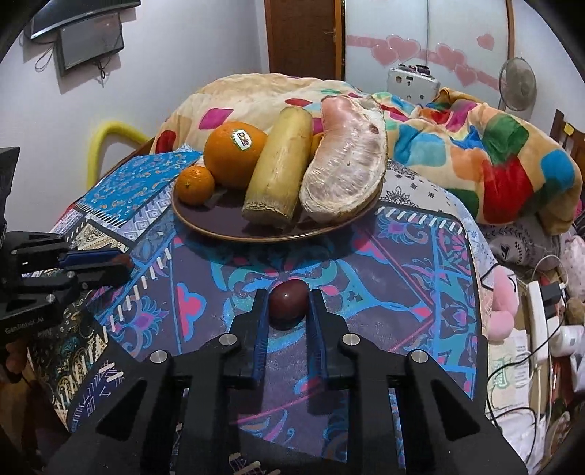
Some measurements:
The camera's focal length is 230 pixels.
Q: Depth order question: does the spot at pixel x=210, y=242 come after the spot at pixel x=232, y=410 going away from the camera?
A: Yep.
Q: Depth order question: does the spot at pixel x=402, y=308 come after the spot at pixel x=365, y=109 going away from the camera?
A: Nope.
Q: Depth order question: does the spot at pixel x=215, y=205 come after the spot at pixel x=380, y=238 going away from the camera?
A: Yep.
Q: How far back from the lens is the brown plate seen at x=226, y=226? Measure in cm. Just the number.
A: 16.0
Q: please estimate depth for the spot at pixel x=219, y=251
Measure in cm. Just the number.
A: 15.6
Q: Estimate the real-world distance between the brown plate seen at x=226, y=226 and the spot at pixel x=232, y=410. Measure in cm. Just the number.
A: 12.1
